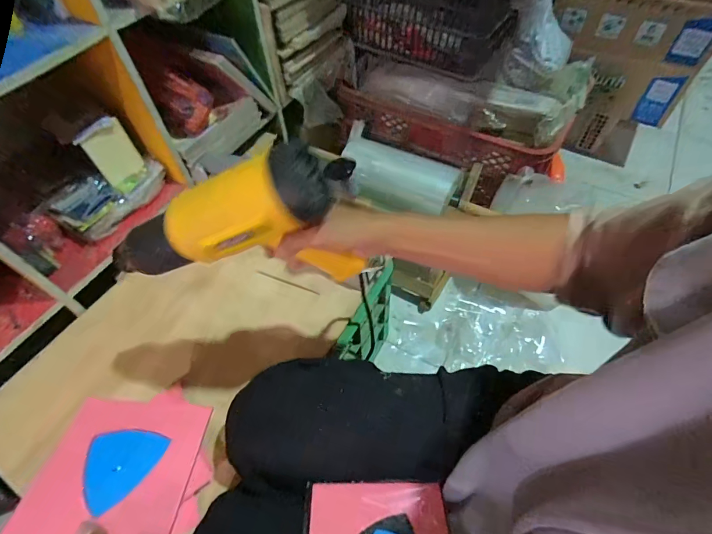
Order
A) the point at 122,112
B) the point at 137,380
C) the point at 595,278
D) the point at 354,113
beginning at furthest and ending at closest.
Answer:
1. the point at 354,113
2. the point at 122,112
3. the point at 137,380
4. the point at 595,278

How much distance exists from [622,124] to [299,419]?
1385mm

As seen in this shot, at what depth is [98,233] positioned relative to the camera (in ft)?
2.268

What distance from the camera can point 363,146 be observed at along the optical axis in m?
0.949

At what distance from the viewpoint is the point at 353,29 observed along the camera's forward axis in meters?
0.998

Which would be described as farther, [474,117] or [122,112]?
[474,117]

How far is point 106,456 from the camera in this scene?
38.1cm

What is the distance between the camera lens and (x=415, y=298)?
100.6 cm

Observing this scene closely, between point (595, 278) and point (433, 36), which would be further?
point (433, 36)

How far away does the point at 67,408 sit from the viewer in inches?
22.87

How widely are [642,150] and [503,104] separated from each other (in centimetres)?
70.6

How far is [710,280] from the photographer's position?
0.613 feet

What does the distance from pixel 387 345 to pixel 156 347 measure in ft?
1.715

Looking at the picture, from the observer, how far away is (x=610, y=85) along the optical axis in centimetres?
115.6

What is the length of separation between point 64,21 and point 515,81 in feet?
3.024

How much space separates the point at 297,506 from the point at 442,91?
964mm

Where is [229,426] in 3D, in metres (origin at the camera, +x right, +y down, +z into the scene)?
(-0.154, 0.194, 0.464)

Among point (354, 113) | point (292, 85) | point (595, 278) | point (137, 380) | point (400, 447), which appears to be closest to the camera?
point (595, 278)

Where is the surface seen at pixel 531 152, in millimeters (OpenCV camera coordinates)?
(406, -266, 884)

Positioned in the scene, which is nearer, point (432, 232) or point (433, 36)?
point (432, 232)

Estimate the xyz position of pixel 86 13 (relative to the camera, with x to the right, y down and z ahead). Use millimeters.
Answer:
(-363, -341, 514)

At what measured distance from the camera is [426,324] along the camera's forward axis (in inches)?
38.28

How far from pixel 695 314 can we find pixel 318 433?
1.293ft
